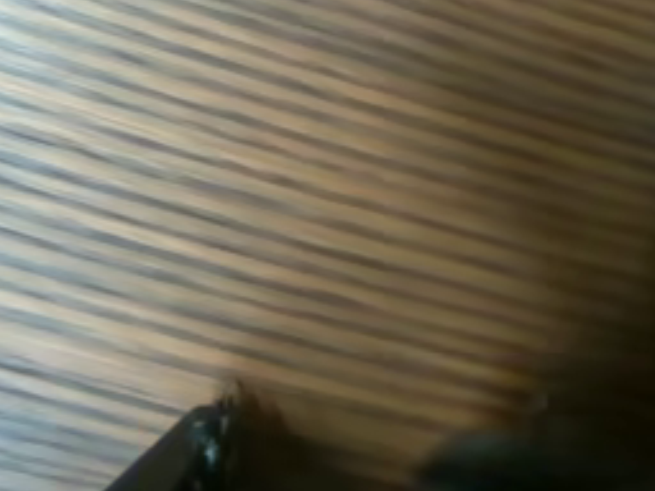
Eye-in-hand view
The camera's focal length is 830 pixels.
Please report the distance between the lens and the spot at pixel (16, 466). The depth is 10.4 centimeters.
What's the depth to the spot at pixel (208, 167)? Looks like 9.4 centimeters.
how far away is the spot at pixel (157, 200) from the camera in this shot About 9.5 centimeters.
